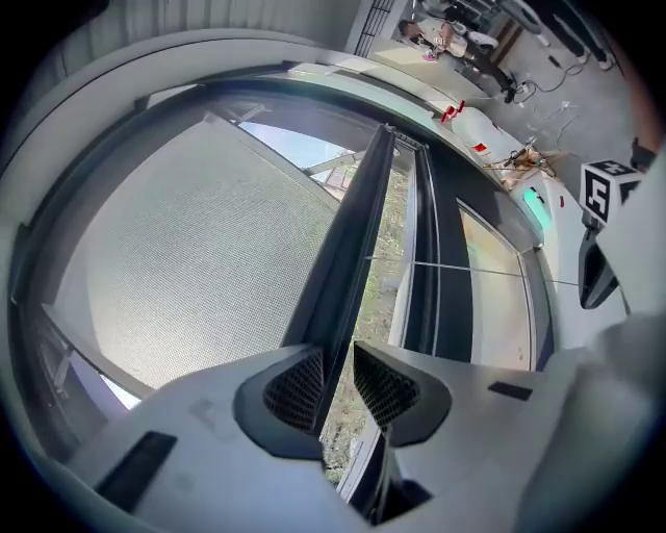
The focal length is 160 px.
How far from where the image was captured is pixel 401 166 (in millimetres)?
411

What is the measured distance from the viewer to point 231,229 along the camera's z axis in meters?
0.380

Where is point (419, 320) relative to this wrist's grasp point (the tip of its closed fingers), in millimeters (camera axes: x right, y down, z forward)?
(75, 1, 31)

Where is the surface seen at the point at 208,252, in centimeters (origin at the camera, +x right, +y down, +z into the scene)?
(-32.2, -3.4, 33.5)

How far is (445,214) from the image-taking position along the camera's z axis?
0.692 ft

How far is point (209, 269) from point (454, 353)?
0.492m

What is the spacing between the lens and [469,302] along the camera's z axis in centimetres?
17.1

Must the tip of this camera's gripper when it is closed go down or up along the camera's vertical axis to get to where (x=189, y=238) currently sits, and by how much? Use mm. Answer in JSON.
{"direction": "up", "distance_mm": 121}

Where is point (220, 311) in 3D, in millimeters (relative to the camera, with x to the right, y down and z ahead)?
(-283, 113, 326)

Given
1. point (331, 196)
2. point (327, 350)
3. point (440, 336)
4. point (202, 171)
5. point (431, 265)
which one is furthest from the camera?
point (331, 196)

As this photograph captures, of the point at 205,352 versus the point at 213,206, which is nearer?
the point at 205,352

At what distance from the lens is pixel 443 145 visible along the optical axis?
31.1 centimetres

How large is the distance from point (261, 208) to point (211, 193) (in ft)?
0.509

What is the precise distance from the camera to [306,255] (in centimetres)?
50.2

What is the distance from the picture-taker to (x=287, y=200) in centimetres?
49.9

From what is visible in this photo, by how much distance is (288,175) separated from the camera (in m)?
0.511

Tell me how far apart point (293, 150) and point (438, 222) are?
51.9 cm

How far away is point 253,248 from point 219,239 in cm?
9.5

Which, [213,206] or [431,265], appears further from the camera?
[213,206]

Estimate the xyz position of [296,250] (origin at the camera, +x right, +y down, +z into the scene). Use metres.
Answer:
(-0.125, -0.048, 0.484)

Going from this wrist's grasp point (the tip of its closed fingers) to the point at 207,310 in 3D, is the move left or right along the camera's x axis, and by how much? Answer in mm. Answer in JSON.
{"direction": "left", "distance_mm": 316}

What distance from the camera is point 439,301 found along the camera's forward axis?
0.140 m

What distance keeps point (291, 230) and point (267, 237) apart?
0.084 m

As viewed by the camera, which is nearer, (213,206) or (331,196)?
(213,206)

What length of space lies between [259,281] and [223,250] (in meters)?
0.127

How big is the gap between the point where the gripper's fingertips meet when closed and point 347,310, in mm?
20

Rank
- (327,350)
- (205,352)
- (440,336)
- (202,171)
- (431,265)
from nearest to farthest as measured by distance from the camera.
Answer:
1. (327,350)
2. (440,336)
3. (431,265)
4. (205,352)
5. (202,171)
